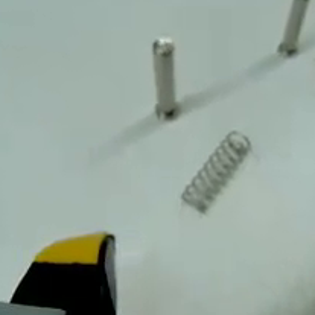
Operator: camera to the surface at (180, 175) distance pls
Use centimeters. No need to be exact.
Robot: About 19 centimeters
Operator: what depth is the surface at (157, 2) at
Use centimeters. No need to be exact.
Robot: About 29 centimeters
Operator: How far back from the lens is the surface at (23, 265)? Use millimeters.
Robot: About 169 millimeters
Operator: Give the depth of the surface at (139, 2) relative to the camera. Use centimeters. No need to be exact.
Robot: About 29 centimeters
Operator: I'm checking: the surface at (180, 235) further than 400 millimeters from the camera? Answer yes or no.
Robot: No
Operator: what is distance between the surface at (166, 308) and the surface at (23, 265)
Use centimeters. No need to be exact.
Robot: About 8 centimeters
